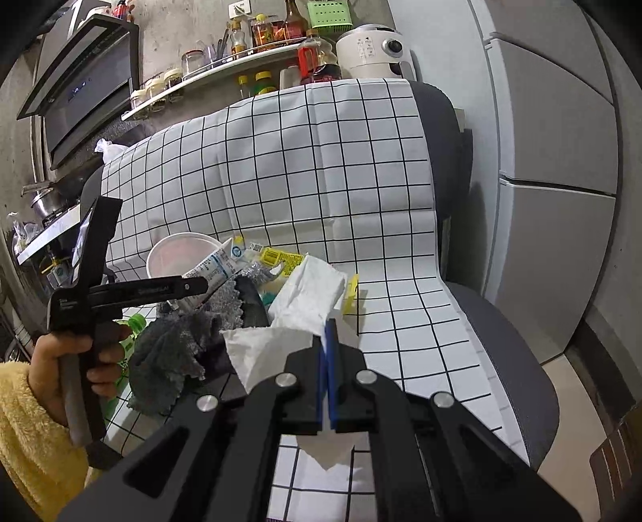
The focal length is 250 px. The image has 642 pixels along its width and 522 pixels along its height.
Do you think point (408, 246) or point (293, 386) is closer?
point (293, 386)

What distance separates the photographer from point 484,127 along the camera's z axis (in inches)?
13.13

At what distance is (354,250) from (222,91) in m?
0.782

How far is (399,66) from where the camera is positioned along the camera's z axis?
17.68 inches

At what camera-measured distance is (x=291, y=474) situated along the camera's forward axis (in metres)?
0.147

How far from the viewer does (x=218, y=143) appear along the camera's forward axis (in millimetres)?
346

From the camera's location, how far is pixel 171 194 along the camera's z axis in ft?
1.201

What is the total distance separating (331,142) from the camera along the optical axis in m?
0.346

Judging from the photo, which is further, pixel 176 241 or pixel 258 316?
pixel 176 241

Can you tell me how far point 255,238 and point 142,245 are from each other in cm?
24.1

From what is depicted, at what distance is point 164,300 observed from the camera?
0.175 metres

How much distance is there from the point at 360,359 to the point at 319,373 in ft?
0.056

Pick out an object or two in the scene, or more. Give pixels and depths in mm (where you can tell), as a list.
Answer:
- white tissue (297,317)
- carton (217,265): 269 mm
- kitchen shelf (225,68): 553 mm
- grey fridge (554,201)
- bowl (177,249): 377 mm

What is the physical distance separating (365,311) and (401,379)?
127 mm

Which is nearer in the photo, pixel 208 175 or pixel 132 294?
pixel 132 294

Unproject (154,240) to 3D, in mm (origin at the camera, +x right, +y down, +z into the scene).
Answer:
(-313, -58, 390)

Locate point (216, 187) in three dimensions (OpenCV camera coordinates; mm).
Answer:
(-171, -138, 366)

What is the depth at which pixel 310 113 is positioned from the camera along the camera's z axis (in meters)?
0.339
